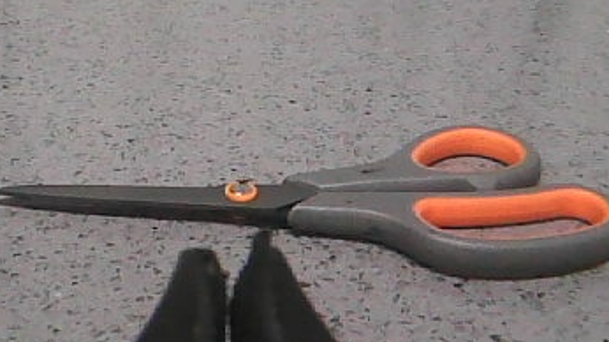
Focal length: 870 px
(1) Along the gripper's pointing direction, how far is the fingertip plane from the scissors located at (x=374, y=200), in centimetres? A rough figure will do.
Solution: Still 14 cm.
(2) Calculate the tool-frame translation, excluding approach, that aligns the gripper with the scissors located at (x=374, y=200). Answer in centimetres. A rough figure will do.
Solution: Move 5 cm to the right and 7 cm down.
